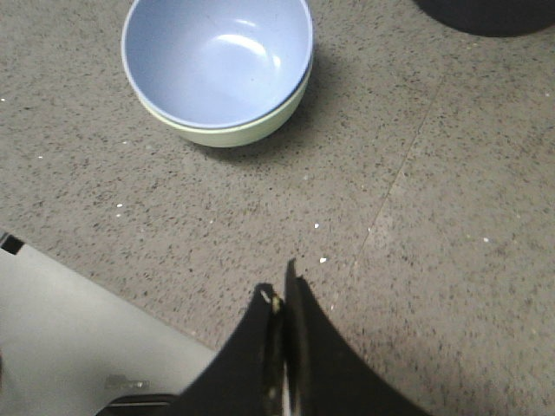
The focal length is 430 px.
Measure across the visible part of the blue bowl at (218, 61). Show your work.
Real span: about 12.5 cm
Edge pixels: (126, 73), (310, 73)
Span in pixels = 310 - 126 = 184 px
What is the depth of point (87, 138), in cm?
36.1
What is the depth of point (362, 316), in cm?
27.9
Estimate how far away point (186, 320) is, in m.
0.29
